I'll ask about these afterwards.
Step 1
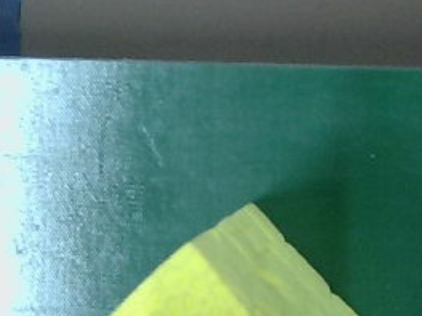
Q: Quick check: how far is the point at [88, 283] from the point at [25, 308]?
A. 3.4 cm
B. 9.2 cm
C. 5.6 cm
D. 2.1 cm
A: D.
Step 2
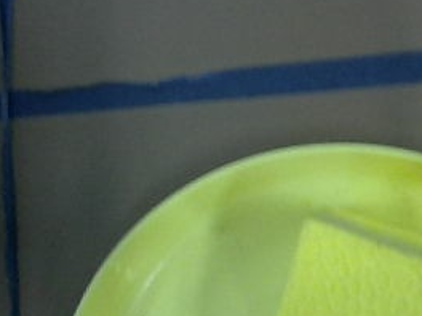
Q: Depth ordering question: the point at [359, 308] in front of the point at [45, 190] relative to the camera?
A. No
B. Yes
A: B.
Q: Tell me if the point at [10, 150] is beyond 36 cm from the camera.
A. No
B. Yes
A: A.
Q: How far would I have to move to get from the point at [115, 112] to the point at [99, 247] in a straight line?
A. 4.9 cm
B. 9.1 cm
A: A.
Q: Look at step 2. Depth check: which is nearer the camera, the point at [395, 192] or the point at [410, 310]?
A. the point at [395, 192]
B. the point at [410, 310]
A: B.
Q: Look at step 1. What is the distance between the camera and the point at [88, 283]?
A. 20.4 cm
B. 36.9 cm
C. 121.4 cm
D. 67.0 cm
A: A.
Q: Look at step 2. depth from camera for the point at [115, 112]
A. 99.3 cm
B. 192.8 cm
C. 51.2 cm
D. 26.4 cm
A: D.
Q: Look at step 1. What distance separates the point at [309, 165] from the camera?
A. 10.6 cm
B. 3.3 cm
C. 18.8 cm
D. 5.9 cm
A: C.
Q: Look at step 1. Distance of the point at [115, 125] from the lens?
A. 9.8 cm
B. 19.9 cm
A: B.
